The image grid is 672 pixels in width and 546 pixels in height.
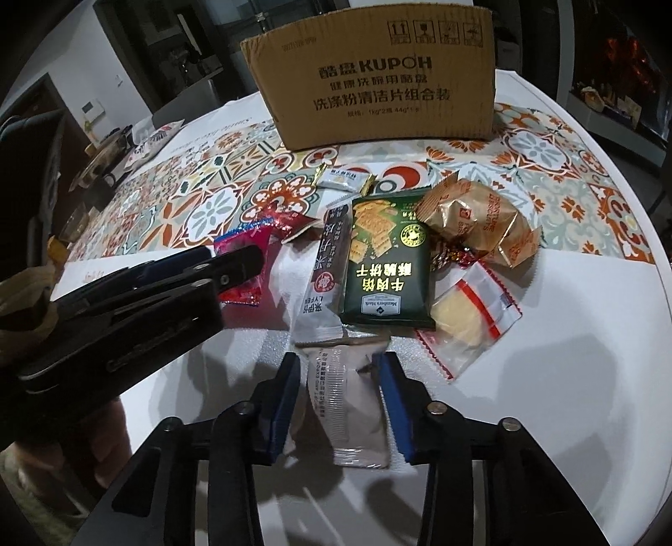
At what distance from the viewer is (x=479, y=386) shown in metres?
0.117

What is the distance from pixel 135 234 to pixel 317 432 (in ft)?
1.328

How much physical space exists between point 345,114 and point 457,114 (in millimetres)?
113

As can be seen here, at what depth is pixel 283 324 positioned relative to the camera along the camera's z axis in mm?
165

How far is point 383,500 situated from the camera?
0.100 m

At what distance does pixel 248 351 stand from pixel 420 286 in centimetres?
11.6

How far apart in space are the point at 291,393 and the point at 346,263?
8.2cm

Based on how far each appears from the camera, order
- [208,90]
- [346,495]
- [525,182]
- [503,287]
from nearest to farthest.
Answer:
[346,495] < [503,287] < [525,182] < [208,90]

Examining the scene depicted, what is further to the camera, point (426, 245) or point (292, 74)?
point (292, 74)

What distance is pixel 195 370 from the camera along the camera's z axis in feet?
0.541

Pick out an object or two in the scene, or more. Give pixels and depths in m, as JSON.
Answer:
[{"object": "brown snack", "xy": [347, 403], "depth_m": 0.115}, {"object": "gold packet", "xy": [483, 223], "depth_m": 0.124}, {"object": "dark-and-white bar", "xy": [324, 277], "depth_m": 0.153}, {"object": "red packet", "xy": [246, 292], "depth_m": 0.154}, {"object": "small white candy", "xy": [342, 179], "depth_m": 0.209}, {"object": "green cracker pack", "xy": [387, 269], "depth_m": 0.136}]

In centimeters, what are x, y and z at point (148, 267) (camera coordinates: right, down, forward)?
(-12.1, -1.4, 13.1)

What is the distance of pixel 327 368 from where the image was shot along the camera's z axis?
12.2cm

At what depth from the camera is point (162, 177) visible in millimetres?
403

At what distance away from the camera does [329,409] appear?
0.116m

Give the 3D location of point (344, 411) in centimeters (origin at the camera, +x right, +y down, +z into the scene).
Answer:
(0.2, 5.8, 11.4)

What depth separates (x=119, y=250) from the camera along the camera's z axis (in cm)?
30.7

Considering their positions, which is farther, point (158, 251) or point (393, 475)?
point (158, 251)
